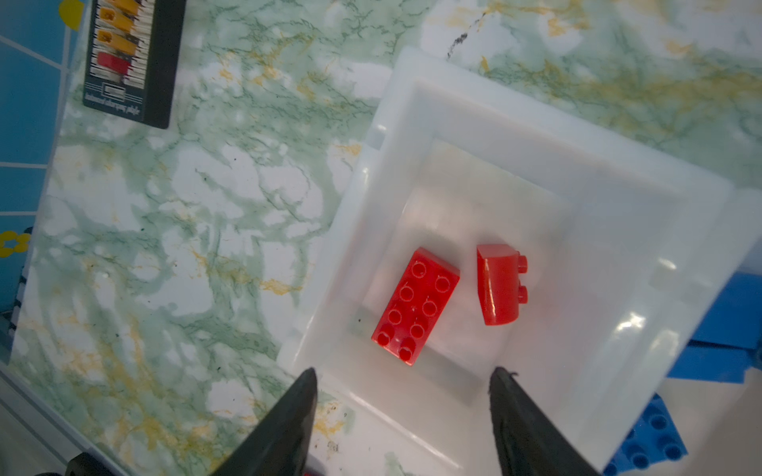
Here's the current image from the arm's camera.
Which half, top or bottom, does the black-framed board near [132, 58] occupy after the frame is given a three-quarter turn clockwise?
A) bottom
B) top
A
Would the black-framed board near [132, 58] be on the right or left hand side of a person looking over the camera's shoulder?
A) left
B) right
A
